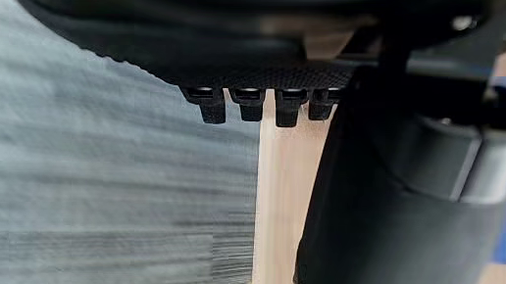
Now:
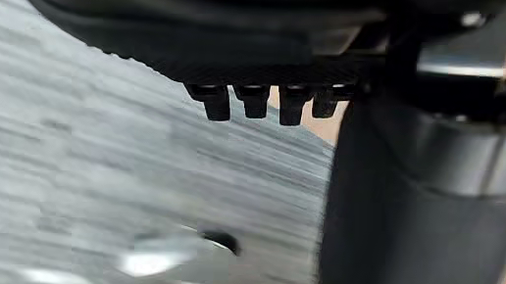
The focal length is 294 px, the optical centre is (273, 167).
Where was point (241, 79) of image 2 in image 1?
on the gripper
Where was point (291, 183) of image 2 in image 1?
[197, 133]
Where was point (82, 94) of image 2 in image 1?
out of view
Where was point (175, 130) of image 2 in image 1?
[55, 87]
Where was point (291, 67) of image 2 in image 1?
on the gripper
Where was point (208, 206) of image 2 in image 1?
[114, 165]
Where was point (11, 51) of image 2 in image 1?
out of view
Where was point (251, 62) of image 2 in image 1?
on the gripper
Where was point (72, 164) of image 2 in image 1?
out of view
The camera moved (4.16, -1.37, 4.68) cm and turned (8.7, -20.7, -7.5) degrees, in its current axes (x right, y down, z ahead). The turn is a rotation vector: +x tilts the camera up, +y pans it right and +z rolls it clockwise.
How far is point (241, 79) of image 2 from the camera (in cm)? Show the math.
Same point in image 1: it moves with the camera, so can't triangulate
Estimated depth ≈ 7.6 cm
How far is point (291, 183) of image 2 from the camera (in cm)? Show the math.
Same point in image 1: (197, 133)
Lens distortion: small
With the camera's turn undone = (197, 133) rotated by (-8.7, 20.7, 7.5) degrees = (307, 176)
Disparity in x = 307 - 291 = 16 px
Pixels from centre = 307 - 273 = 34 px
Depth = (focal length * move right - pixels from centre * move ahead) / disparity = (294 * 4.16 - 34 * 4.68) / 16 = (1223.04 - 159.12) / 16 = 1063.92 / 16 = 66.5 cm
